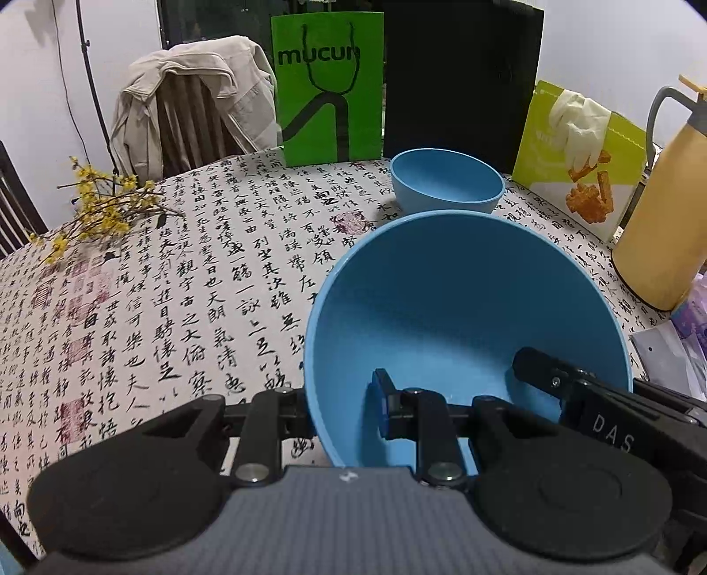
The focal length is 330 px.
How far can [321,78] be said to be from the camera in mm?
448

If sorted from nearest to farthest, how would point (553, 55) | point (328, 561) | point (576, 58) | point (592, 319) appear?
point (328, 561) → point (592, 319) → point (576, 58) → point (553, 55)

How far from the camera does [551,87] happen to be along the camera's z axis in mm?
382

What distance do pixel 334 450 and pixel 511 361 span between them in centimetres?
13.4

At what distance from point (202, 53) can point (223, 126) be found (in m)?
0.307

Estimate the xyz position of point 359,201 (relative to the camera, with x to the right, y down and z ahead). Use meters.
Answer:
(0.014, -0.139, 0.479)

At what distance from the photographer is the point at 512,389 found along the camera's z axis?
0.565 feet

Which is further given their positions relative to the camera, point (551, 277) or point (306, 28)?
point (306, 28)

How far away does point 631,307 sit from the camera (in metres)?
0.333

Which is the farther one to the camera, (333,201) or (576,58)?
(576,58)

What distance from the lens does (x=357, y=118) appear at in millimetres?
514

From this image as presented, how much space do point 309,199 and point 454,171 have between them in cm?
22.2

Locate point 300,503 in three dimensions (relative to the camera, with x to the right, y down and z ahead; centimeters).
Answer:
(-0.9, 3.8, 5.2)

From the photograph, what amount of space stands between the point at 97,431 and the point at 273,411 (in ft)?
0.941

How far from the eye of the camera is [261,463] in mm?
64

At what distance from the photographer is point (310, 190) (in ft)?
1.644

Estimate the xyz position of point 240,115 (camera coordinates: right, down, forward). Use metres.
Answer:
(-0.395, -0.645, 1.019)

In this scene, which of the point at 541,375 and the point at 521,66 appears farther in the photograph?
the point at 521,66

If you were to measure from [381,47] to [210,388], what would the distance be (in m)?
0.534

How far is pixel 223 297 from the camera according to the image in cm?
35.3

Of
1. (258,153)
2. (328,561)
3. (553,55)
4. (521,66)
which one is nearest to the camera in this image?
(328,561)

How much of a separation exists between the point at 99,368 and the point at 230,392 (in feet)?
0.561

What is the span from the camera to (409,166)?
44.3 cm
